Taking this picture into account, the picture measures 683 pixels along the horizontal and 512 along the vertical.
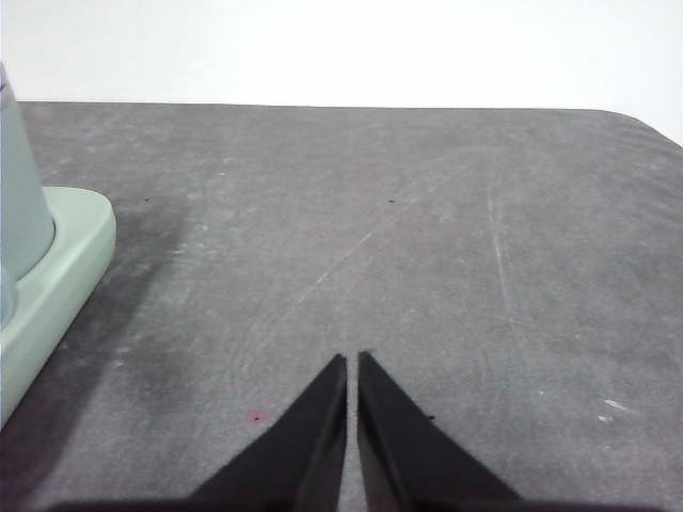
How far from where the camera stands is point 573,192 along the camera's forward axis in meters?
0.49

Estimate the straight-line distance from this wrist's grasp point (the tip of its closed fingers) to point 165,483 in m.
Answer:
0.15

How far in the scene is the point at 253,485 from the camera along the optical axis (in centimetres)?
6.9

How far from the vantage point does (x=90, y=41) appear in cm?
63.8

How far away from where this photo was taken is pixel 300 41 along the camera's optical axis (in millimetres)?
653

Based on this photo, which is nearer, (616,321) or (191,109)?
(616,321)

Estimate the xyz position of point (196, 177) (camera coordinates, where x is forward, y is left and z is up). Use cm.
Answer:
(48.3, 15.3, 7.7)

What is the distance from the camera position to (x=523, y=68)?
2.250 feet

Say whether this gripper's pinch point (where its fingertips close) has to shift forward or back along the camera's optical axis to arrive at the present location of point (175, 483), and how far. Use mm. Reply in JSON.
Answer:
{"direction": "forward", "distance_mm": 96}

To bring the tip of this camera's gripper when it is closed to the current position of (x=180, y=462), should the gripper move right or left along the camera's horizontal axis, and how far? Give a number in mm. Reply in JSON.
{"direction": "left", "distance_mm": 81}

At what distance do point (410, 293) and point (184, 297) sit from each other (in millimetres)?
156

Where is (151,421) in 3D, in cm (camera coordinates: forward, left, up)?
(24.6, 10.1, -8.5)

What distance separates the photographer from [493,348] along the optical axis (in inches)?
11.80

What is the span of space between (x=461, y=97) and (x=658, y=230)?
0.36 metres

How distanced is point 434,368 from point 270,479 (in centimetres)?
22.5

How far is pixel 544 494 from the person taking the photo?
22.3 centimetres

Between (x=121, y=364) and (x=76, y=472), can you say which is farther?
(x=121, y=364)

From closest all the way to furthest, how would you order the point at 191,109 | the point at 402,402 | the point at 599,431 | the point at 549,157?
the point at 402,402, the point at 599,431, the point at 549,157, the point at 191,109

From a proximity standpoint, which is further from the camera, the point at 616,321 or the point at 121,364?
the point at 616,321

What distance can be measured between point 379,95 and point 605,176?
1.067ft

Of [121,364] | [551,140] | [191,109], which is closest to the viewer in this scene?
[121,364]

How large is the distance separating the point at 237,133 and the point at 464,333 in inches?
15.84

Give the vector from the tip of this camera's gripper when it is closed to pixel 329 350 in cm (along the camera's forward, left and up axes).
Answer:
(16.9, 1.4, -2.9)

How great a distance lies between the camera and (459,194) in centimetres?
47.5

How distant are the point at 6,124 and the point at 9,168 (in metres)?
0.02

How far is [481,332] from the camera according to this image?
0.31 meters

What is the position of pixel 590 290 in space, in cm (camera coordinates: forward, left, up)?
(35.3, -17.6, -2.6)
